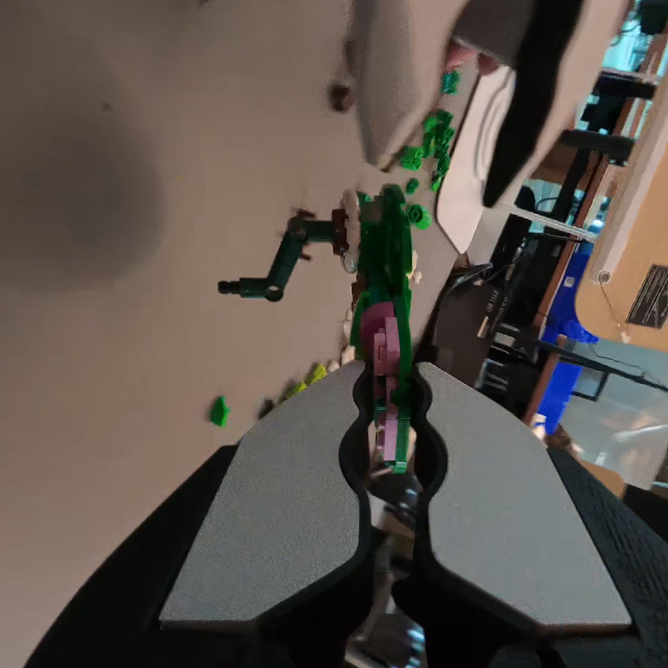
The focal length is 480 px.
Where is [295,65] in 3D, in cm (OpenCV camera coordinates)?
(-1.5, -12.0, 24.4)

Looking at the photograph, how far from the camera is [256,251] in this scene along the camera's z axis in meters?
0.26

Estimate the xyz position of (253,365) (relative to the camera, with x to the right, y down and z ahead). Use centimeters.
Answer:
(-4.5, 2.2, 28.7)

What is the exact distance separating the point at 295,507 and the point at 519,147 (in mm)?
129

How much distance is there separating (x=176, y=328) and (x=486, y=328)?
531mm

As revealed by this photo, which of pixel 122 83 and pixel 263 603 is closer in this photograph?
pixel 263 603

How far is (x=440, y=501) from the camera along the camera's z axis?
78mm

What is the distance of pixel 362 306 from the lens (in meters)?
0.15

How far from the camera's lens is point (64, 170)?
0.556 feet

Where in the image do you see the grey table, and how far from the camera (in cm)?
[12, 382], 17.3 cm

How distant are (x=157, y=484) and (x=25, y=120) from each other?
0.540 feet

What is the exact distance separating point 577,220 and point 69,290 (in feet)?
6.45

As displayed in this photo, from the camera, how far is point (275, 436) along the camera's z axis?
0.10m

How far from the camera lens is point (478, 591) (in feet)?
0.20

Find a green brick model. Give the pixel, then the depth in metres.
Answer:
(383, 260), 0.161 metres

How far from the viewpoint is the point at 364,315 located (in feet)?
0.46

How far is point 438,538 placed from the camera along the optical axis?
0.07 m
